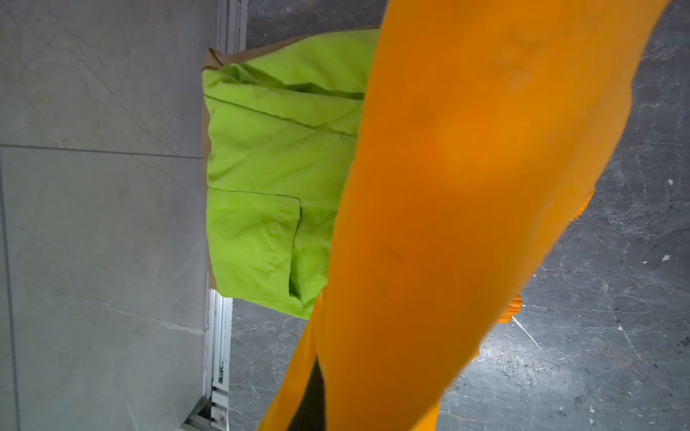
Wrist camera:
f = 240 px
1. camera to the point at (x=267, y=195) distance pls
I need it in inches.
around 9 in
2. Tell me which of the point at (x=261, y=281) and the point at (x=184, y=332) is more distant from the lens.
the point at (x=184, y=332)
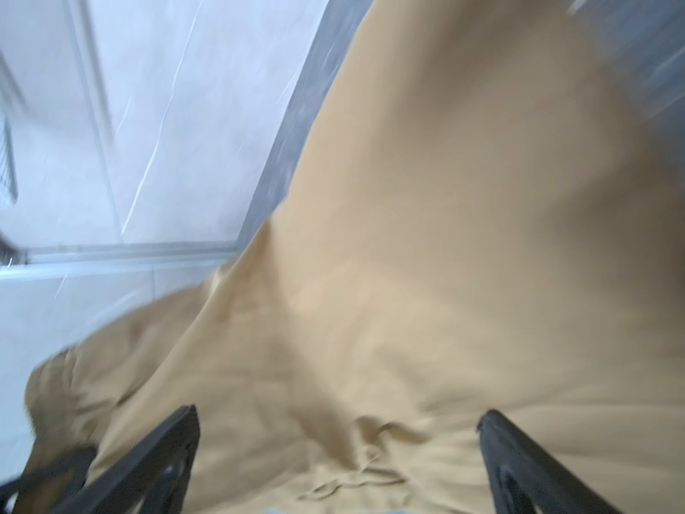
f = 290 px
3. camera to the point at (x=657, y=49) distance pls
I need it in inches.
around 4 in
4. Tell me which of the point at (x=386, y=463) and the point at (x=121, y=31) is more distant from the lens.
the point at (x=121, y=31)
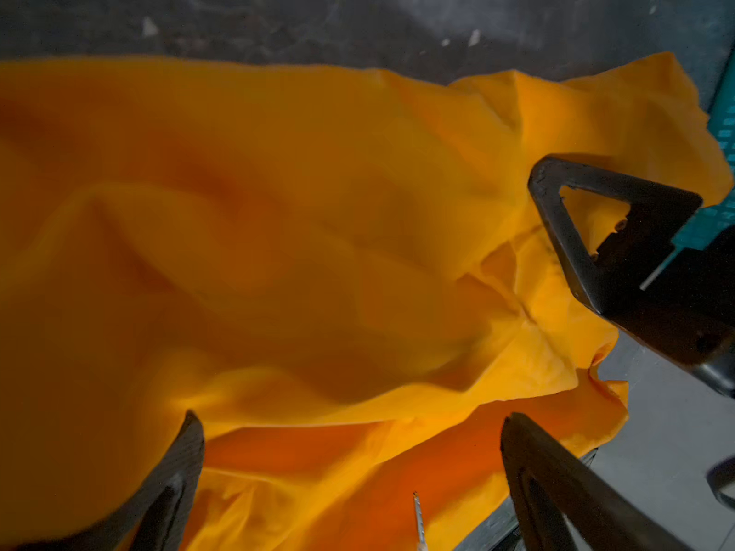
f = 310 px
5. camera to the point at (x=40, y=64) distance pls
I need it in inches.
around 2 in
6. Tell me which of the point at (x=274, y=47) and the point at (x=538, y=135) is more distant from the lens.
the point at (x=538, y=135)
